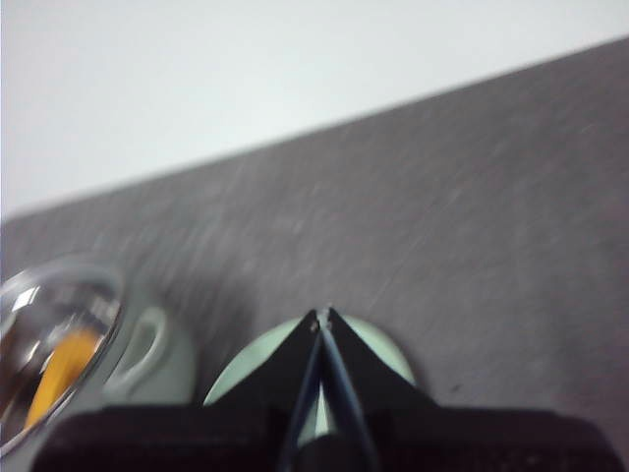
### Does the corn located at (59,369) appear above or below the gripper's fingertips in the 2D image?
below

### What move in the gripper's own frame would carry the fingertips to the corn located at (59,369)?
left 10.0 in, then down 8.0 in, then forward 9.4 in

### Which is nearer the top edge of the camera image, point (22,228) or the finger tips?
point (22,228)

